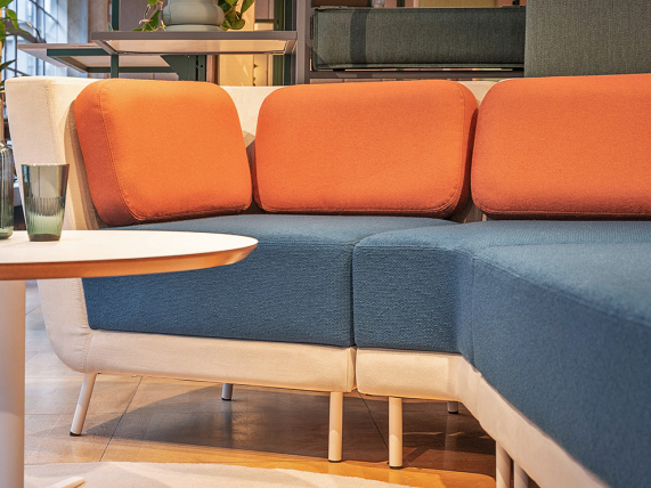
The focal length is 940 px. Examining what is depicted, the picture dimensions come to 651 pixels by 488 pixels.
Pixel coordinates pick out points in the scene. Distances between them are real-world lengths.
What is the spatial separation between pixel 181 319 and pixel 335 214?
661 millimetres

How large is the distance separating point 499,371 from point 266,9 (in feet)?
38.6

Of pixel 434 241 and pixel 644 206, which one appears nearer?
pixel 434 241

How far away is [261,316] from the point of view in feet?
6.59

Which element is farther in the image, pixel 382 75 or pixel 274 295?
pixel 382 75

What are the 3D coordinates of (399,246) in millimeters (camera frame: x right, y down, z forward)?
(151, 6, 1939)

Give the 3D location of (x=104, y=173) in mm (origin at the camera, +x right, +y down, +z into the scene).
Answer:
(-533, -168, 2236)

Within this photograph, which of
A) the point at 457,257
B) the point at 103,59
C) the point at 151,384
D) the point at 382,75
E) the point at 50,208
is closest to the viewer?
the point at 50,208

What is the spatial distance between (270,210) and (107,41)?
3.45ft

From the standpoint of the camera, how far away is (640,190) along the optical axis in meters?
2.31

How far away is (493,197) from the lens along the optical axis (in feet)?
7.99

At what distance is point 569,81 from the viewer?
2.45 meters

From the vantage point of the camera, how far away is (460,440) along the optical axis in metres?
2.25

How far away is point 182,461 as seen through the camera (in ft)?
6.58

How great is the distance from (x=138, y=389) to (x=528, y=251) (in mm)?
1550

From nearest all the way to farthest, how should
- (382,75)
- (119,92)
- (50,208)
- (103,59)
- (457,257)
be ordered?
(50,208), (457,257), (119,92), (382,75), (103,59)

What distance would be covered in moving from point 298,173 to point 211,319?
0.67 m

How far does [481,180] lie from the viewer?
8.08ft

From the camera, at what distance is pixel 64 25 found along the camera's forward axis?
11.8 meters

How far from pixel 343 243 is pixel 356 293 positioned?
110mm

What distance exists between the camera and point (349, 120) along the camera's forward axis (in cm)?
257

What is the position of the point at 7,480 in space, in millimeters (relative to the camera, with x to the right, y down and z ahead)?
(-526, 391, 1515)

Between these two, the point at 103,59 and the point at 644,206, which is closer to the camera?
the point at 644,206
